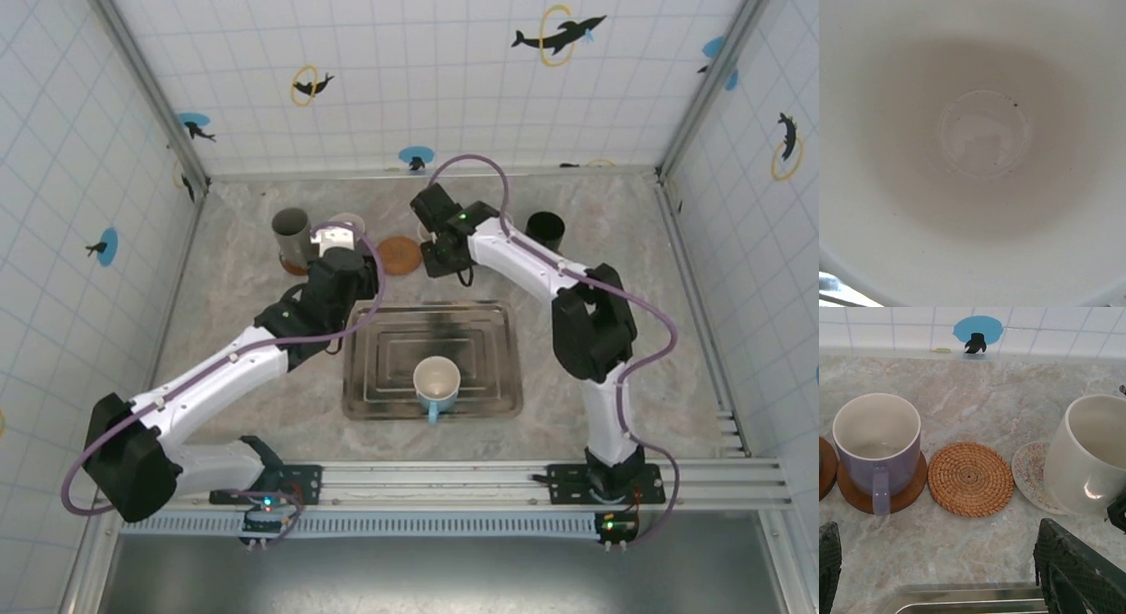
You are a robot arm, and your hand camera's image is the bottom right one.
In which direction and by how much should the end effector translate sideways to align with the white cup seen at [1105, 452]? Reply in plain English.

Probably 16.4 centimeters to the right.

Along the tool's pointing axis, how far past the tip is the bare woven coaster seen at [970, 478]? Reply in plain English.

23.1 centimeters from the fingertips.

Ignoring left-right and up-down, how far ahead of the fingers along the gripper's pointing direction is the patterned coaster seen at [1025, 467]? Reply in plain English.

Estimated 24.8 centimeters.

